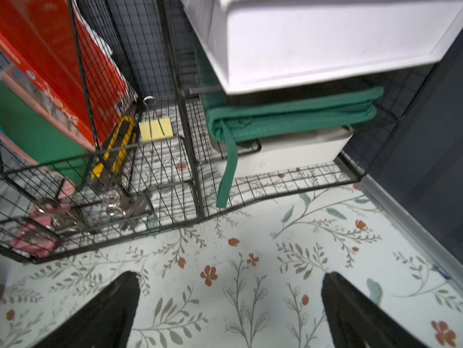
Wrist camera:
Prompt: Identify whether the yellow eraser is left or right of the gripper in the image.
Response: left

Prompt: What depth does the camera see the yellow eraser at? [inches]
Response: approximately 13.0 inches

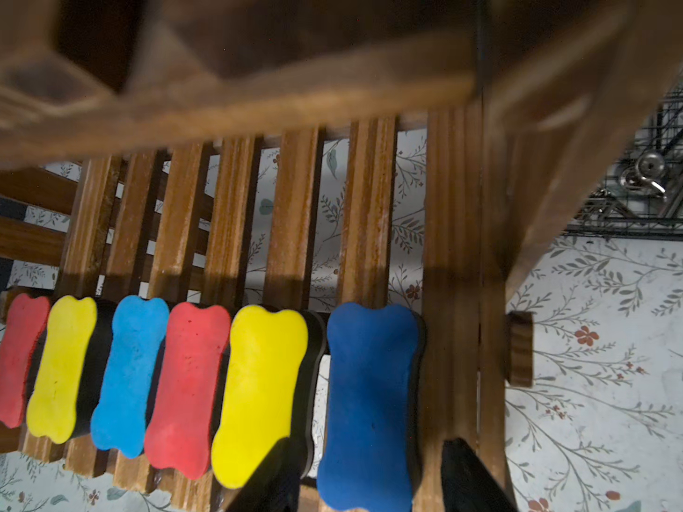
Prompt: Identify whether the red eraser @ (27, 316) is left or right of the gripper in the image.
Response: left

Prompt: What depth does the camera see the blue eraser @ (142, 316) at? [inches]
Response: approximately 6.5 inches

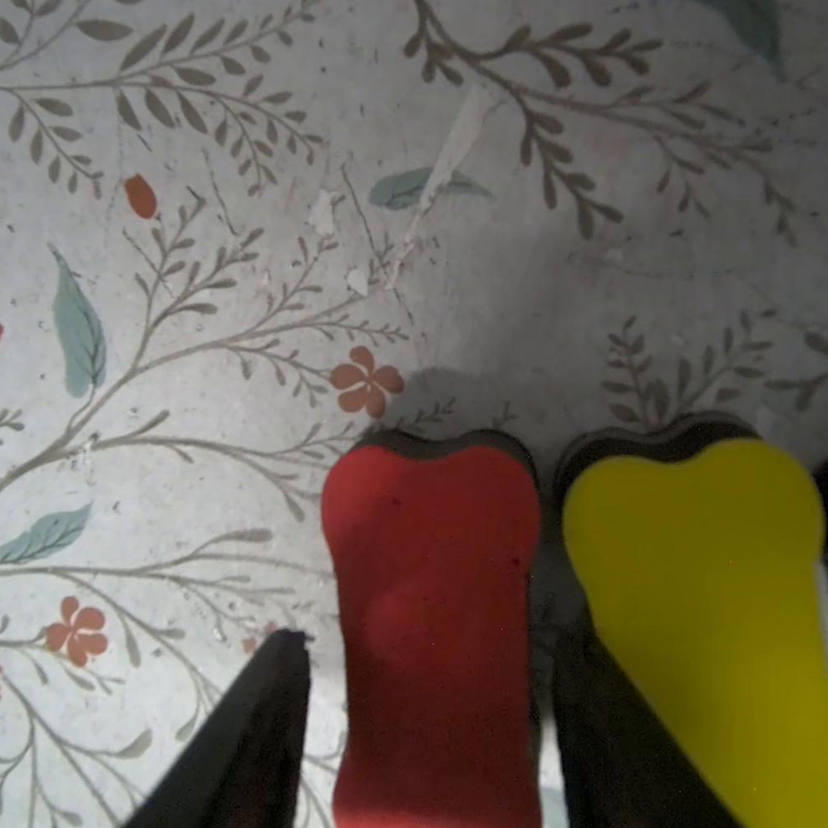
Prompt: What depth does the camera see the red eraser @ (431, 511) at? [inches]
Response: approximately 3.8 inches

